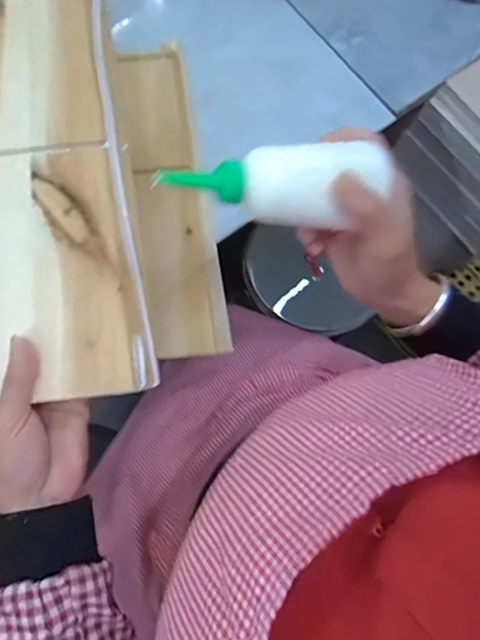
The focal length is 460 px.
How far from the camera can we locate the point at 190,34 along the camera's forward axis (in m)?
0.524

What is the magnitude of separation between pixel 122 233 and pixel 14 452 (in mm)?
177

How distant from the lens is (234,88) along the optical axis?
0.528 m

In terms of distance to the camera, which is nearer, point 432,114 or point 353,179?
point 353,179

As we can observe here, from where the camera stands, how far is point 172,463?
579 millimetres

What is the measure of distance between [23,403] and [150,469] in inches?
10.77

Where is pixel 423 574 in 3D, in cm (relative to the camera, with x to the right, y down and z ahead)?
(7.0, 9.6, 20.2)

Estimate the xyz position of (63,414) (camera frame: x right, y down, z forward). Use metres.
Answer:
(-0.139, 0.071, 0.362)

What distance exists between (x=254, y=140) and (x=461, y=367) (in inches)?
14.66

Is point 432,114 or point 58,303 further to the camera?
point 432,114

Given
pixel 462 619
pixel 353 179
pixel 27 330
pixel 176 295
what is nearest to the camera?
pixel 462 619

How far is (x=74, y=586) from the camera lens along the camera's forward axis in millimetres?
319

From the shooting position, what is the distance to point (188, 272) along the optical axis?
473 millimetres

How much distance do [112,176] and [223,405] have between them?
33.5 cm

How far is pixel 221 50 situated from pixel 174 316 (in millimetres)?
340

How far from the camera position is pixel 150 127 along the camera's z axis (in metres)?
0.482

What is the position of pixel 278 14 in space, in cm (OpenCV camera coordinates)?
(4.9, -38.9, 53.0)

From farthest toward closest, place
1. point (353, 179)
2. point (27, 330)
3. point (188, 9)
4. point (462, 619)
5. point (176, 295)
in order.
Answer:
point (188, 9) > point (176, 295) > point (27, 330) > point (353, 179) > point (462, 619)

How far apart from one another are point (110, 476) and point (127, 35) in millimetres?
553

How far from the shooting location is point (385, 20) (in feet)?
1.708

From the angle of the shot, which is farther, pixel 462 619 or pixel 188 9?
pixel 188 9

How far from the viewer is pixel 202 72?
52.7 centimetres

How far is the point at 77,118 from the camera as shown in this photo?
1.152ft
